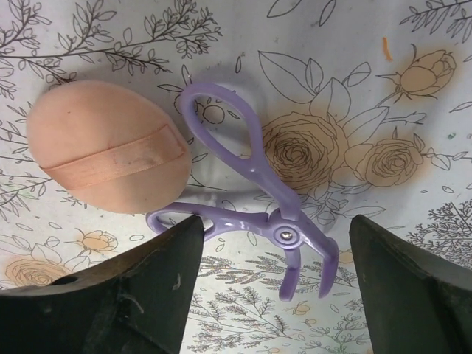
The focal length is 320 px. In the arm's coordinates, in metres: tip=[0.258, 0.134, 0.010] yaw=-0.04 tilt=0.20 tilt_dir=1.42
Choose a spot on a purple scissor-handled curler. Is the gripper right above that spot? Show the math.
Purple scissor-handled curler: at (287, 210)
Where the gripper would land: (276, 219)
Offset right in the image ≈ 0.004 m
Offset up in the image ≈ 0.017 m
Image right, in the arm's axes = (cos(yaw), sin(yaw)) = (cos(-0.04), sin(-0.04)) = (0.999, -0.040)
Image up, in the arm's axes = (-sin(yaw), cos(yaw)) = (0.040, 0.999)
Move = offset right × image right + offset up × image up = 0.004 × (0.999, -0.040) + 0.017 × (0.040, 0.999) = (0.005, 0.017) m
Goal = tip + move = (0.258, 0.134) + (0.005, 0.017) = (0.263, 0.151) m
Length of the move = √(0.005² + 0.017²) = 0.018 m
Lined up (within 0.02 m)? 0.018 < 0.02, so yes
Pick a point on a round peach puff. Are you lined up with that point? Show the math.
Round peach puff: at (105, 155)
Where the gripper would land: (276, 219)
Offset right in the image ≈ -0.063 m
Offset up in the image ≈ 0.043 m
Image right, in the arm's axes = (cos(yaw), sin(yaw)) = (cos(-0.04), sin(-0.04)) = (0.999, -0.040)
Image up, in the arm's axes = (-sin(yaw), cos(yaw)) = (0.040, 0.999)
Move = offset right × image right + offset up × image up = -0.063 × (0.999, -0.040) + 0.043 × (0.040, 0.999) = (-0.061, 0.045) m
Goal = tip + move = (0.258, 0.134) + (-0.061, 0.045) = (0.197, 0.179) m
Length of the move = √((-0.061)² + 0.045²) = 0.076 m
Lined up (within 0.02 m)? 0.076 ≥ 0.02, so no
